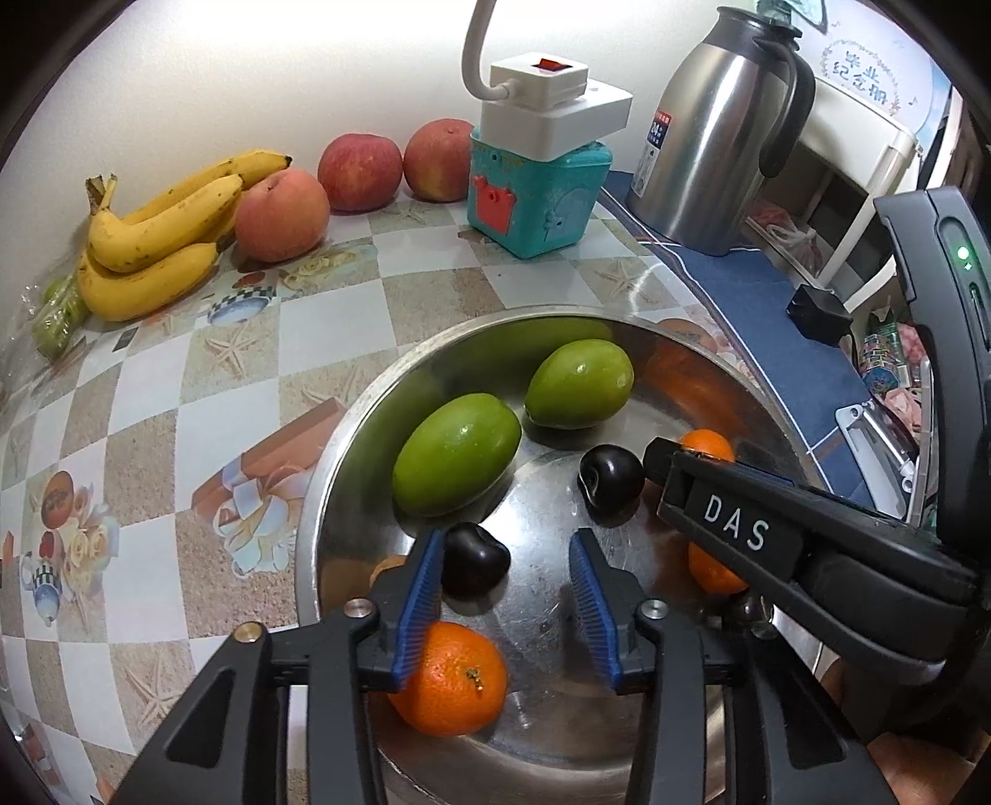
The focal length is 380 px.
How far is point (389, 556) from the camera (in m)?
0.136
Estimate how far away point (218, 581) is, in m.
0.121
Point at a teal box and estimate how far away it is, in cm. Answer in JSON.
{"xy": [534, 208], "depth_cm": 20.6}
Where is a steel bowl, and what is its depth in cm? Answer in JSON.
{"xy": [562, 736], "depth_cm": 11.2}
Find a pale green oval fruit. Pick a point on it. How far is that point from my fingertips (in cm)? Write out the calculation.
Where the fingertips would meet: at (501, 535), depth ≈ 13.1 cm
Pale green oval fruit: at (583, 384), depth ≈ 15.7 cm
Ahead = object depth − fingertip depth = 15.7 − 13.1 = 2.6 cm
Right of the fingertips ≈ 3.4 cm
Down from the fingertips ≈ -5.7 cm
Total distance = √(ahead² + right² + down²) = √(2.6² + 3.4² + (-5.7)²) = 7.1 cm
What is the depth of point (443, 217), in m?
0.264
